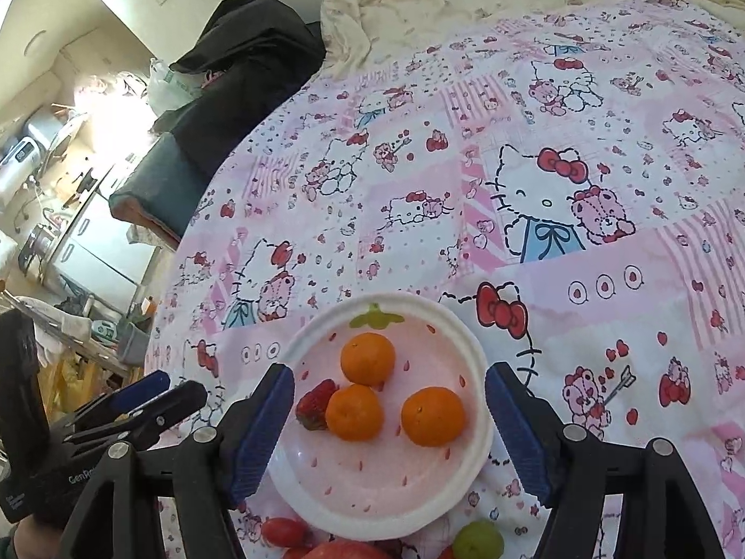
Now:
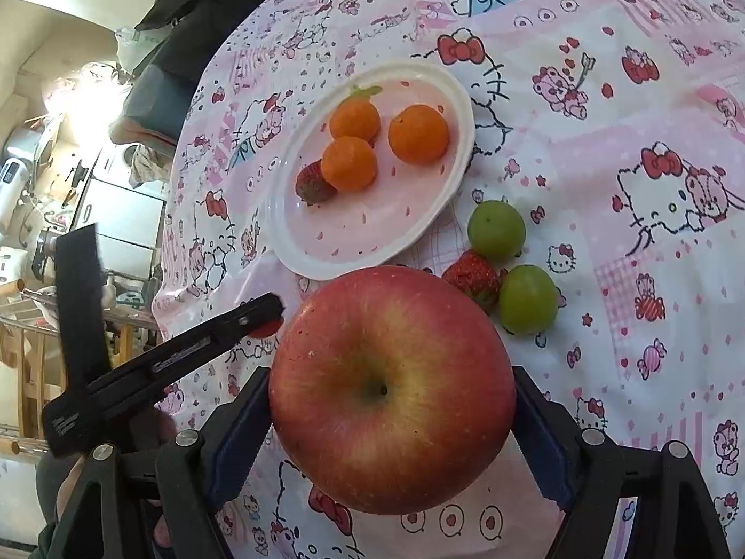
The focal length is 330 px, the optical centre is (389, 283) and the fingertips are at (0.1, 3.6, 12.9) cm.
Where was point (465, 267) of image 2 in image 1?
out of view
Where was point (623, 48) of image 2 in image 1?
[669, 361]
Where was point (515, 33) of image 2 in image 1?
[567, 315]
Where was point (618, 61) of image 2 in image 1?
[657, 381]
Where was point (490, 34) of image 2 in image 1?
[540, 307]
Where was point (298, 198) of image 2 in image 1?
[296, 419]
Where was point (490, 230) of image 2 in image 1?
[470, 557]
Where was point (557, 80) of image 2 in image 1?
[589, 387]
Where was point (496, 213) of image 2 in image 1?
[481, 539]
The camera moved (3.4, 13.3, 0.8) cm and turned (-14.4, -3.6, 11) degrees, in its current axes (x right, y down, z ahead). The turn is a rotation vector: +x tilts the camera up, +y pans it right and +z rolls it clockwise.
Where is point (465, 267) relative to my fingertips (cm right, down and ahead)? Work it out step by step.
In image 1: out of view, so can't triangulate
Depth ≈ 16.5 cm
Right of the camera = (x − centre x) × depth / focal length = (465 − 389) × 16.5 / 330 = 3.8 cm
Down from the camera = (y − centre y) × depth / focal length = (267 − 283) × 16.5 / 330 = -0.8 cm
From the fingertips = (right, down, depth) − fingertips = (3.8, -0.8, 16.5) − (0.1, 3.6, 12.9) = (3.7, -4.4, 3.6) cm
Would closing now pinch that exact spot? no
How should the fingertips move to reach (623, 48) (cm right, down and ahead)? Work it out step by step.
In image 1: (669, 361)
Lens distortion: too large to triangulate
Depth ≈ 13.1 cm
Right of the camera ≈ 15.3 cm
Down from the camera ≈ -15.4 cm
From the fingertips = (right, down, depth) − fingertips = (15.3, -15.4, 13.1) − (0.1, 3.6, 12.9) = (15.2, -19.0, 0.2) cm
Would closing now pinch that exact spot? no
